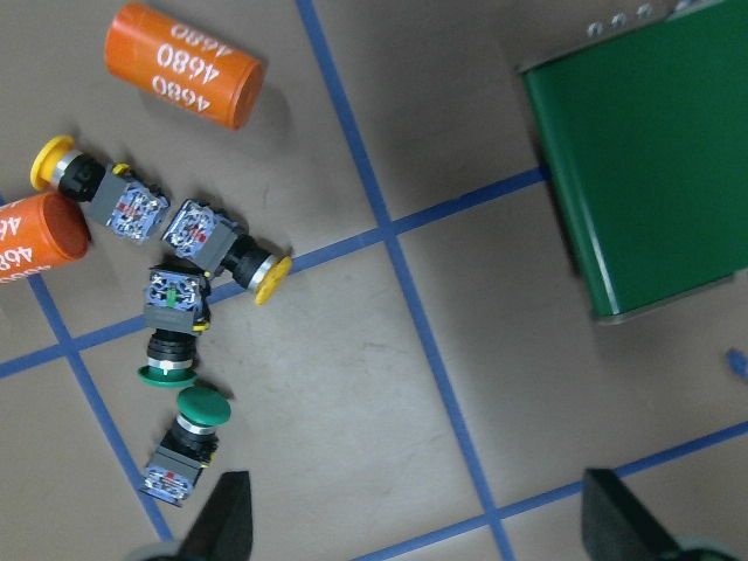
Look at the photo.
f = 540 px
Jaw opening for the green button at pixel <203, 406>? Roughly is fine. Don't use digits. Thirty-five millimetres
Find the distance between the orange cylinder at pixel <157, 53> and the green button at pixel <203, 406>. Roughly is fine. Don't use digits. Two hundred twenty-three millimetres
